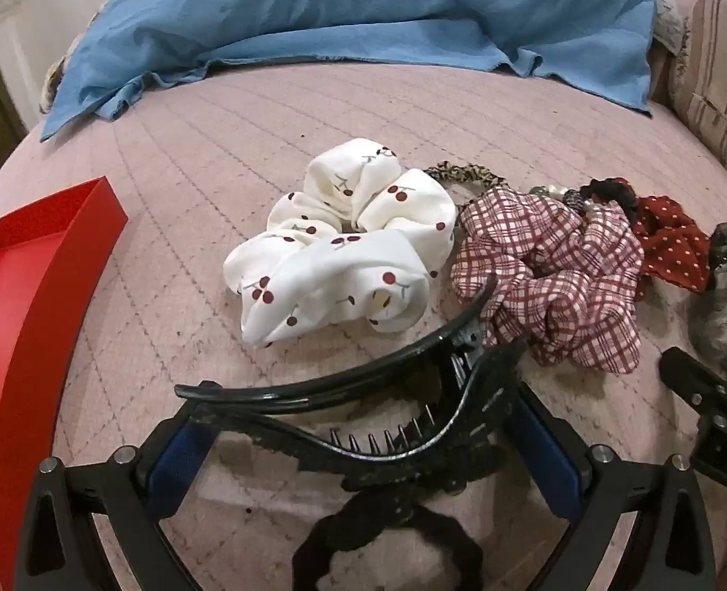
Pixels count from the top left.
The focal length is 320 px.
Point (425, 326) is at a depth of 4.8 inches.
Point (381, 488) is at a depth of 3.1 inches.
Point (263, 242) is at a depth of 4.2 inches.
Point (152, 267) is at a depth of 5.5 inches.
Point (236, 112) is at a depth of 9.1 inches.
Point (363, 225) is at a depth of 4.5 inches.
